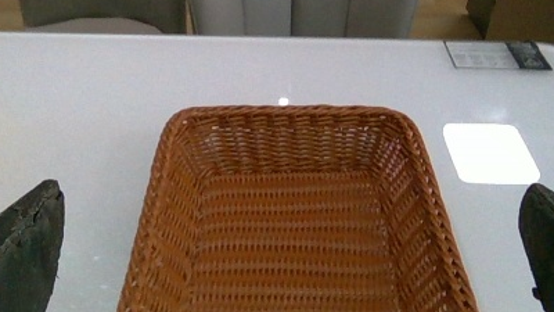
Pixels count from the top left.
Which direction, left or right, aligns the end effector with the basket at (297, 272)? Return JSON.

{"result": "right"}

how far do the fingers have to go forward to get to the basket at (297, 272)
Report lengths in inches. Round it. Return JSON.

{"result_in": 9}

